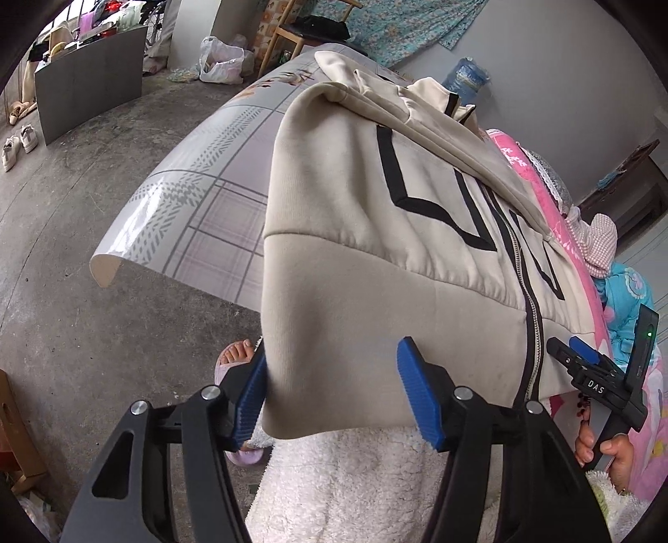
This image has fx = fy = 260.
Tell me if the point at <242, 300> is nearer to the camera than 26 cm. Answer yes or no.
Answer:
yes
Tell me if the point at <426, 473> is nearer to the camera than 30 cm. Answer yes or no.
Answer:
yes
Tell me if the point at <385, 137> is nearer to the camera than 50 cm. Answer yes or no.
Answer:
yes
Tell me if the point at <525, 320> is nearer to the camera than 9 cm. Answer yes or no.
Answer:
no
